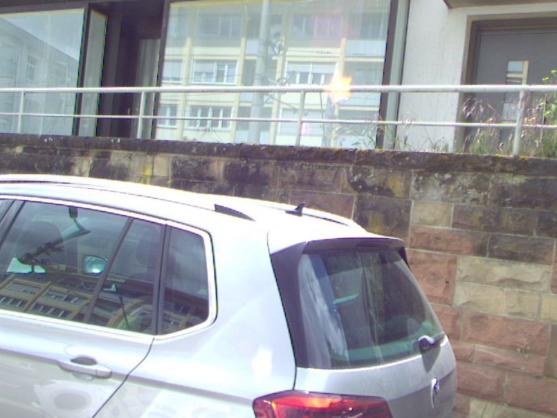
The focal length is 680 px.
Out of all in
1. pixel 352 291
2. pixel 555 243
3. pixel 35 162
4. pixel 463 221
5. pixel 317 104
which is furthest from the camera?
pixel 317 104

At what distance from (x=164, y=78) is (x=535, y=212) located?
6.85 meters

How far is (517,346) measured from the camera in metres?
4.05

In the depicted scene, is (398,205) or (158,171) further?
(158,171)

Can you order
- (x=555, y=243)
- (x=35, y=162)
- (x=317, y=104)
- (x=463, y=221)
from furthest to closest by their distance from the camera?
(x=317, y=104) → (x=35, y=162) → (x=463, y=221) → (x=555, y=243)

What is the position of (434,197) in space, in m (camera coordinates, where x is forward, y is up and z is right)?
(4.39, 0.06, 1.00)

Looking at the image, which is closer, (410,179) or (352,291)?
(352,291)

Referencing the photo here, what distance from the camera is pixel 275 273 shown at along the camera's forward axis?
234 centimetres

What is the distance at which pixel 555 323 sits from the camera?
3975 mm

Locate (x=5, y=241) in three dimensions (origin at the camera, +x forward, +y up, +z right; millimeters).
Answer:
(2798, -132, -1126)

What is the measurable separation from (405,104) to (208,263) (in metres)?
6.77

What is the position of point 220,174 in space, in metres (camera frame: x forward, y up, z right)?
(5.27, 0.25, -0.45)

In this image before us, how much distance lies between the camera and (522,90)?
4.28 meters

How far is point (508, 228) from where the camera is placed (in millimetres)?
4112

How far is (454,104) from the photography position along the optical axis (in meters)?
8.36

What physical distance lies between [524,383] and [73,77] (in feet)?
29.2

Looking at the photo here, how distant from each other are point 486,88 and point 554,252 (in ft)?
3.62

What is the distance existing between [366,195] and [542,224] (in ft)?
3.73

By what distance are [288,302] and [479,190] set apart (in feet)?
7.87

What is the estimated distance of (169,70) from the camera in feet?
32.2

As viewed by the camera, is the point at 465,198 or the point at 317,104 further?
the point at 317,104

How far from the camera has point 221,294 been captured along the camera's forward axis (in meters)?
2.28

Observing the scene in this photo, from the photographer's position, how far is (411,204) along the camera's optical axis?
14.6 ft
